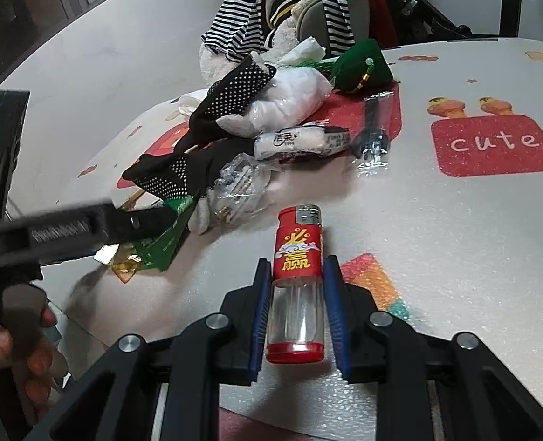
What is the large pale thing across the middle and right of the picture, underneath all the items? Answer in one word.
table
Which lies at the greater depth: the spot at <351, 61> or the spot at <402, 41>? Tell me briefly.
Farther: the spot at <402, 41>
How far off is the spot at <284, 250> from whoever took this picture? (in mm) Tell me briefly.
Maybe 134 mm.
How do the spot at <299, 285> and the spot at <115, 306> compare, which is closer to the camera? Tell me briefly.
That would be the spot at <299, 285>.
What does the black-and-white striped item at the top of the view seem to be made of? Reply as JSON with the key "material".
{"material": "fabric"}
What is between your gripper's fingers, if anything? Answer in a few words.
a small red and clear bottle-like object
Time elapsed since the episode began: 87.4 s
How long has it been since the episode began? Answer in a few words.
87.4 s
